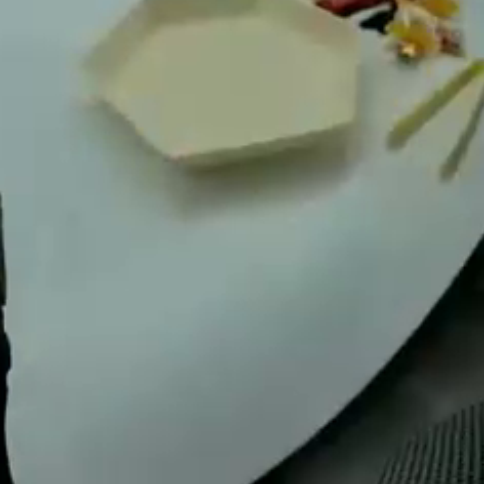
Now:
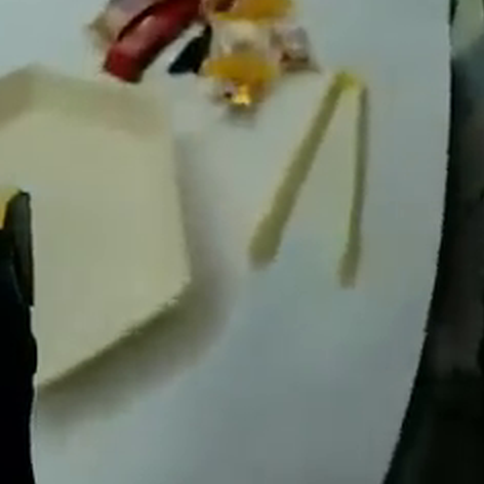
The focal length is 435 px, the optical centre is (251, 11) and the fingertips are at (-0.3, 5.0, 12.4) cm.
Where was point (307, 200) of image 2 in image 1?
[433, 124]
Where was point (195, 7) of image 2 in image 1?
out of view
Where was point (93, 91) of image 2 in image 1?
[310, 11]
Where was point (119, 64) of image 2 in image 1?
[326, 9]
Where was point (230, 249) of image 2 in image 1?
[373, 133]
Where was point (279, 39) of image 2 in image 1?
[443, 30]
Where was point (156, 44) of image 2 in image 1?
[355, 5]
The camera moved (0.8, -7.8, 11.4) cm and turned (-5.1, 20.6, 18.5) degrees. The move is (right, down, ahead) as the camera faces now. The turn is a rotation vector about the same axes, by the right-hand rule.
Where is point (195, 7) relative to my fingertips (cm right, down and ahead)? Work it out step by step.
Match in image 1: out of view, so can't triangulate
Depth ≈ 36.5 cm
Right of the camera = (x - centre x) * depth / focal length = (195 - 251) * 36.5 / 435 = -4.7 cm
Down from the camera = (y - centre y) * depth / focal length = (7 - 11) * 36.5 / 435 = -0.3 cm
From the fingertips = (right, down, depth) - fingertips = (-4.7, -0.3, 36.5) - (-0.3, 5.0, 12.4) = (-4.4, -5.3, 24.1) cm
Would the fingertips close on that exact spot? no
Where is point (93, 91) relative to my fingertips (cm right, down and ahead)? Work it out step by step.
Match in image 1: (310, 11)
Lens distortion: noticeable, but triangulation still works here
Without the rotation = (310, 11) rotated by (5.1, -20.6, -18.5) degrees = (145, -21)
Disparity in y = -21 - 91 = -112 px
Pixels from centre = -21 - 11 = -32 px
Depth = (focal length * move down - pixels from centre * move ahead) / disparity = (435 * (-7.8) - (-32) * 11.4) / (-112) = (-3393 - (-364.8)) / (-112) = -3028.2 / (-112) = 27.0 cm
Right of the camera ≈ -10.5 cm
Down from the camera ≈ 5.3 cm
From the fingertips = (right, down, depth) - fingertips = (-10.5, 5.3, 27.0) - (-0.3, 5.0, 12.4) = (-10.2, 0.3, 14.6) cm
Would the fingertips close on that exact spot? no
